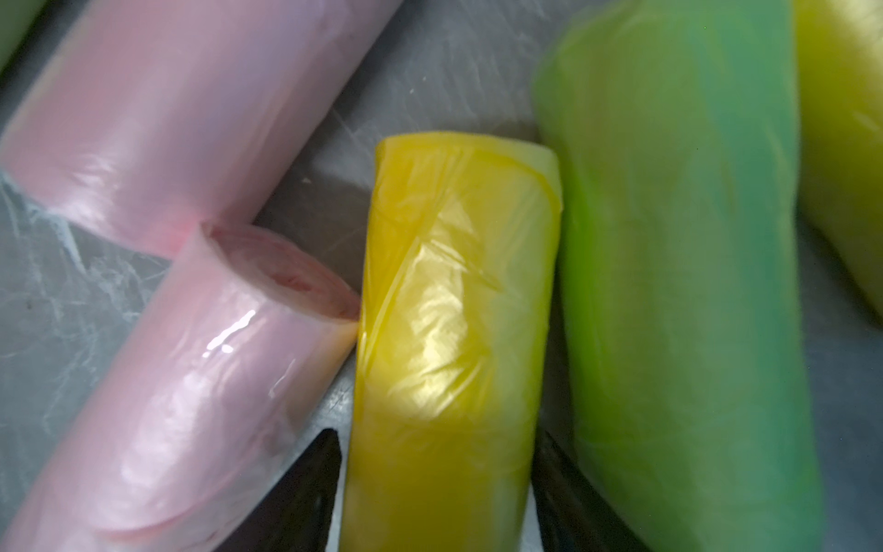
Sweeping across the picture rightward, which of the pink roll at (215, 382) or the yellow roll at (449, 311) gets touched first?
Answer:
the pink roll
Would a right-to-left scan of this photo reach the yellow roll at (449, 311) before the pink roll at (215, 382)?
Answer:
yes
